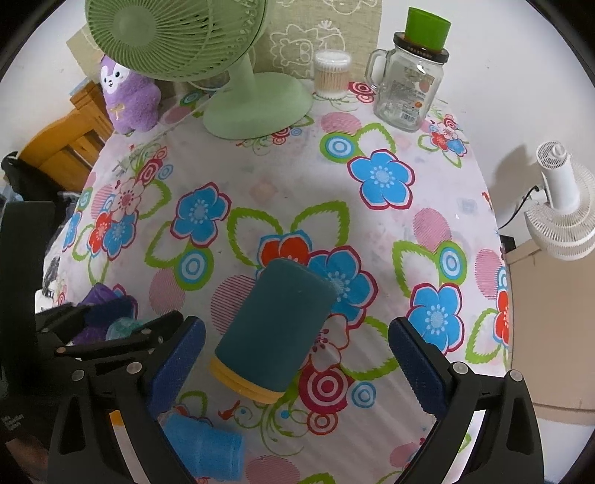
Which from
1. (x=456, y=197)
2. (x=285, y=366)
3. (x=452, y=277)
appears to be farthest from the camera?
(x=456, y=197)

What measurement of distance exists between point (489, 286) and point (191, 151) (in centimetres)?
44.2

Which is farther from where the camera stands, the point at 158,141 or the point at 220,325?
the point at 158,141

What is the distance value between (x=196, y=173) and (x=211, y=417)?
29.5cm

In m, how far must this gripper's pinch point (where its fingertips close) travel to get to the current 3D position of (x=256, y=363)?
0.055

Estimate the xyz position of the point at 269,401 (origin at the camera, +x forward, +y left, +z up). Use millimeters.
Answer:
(148, 20, -111)

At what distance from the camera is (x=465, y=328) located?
192mm

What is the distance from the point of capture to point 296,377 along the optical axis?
193mm

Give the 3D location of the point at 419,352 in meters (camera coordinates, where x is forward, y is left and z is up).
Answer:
(0.080, -0.052, -0.041)

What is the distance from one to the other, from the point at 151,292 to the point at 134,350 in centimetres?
14.3

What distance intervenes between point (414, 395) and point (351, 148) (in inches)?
11.75

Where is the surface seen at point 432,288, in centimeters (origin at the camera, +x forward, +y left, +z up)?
(20.9, -14.4, -3.6)

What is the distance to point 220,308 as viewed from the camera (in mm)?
217

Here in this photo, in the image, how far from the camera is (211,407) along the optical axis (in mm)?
185

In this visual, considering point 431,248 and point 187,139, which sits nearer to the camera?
point 431,248

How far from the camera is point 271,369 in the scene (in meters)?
0.151

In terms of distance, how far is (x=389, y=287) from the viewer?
0.213 metres

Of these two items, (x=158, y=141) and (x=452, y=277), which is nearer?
(x=452, y=277)

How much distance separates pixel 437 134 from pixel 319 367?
1.204 ft

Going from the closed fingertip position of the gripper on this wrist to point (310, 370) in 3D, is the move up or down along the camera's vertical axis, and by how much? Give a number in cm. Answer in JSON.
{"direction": "down", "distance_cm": 7.1}

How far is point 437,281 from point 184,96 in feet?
1.744

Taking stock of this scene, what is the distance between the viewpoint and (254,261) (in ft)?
0.753

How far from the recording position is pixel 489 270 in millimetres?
208

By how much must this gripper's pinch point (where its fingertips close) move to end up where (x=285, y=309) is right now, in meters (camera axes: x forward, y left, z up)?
(0.034, 0.008, -0.003)

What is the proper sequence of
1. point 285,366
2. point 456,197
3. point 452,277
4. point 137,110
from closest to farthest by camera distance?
point 285,366 < point 452,277 < point 456,197 < point 137,110

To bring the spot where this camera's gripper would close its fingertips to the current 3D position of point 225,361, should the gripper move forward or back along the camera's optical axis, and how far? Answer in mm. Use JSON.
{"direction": "forward", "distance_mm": 21}

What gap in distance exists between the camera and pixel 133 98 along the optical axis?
0.250 metres
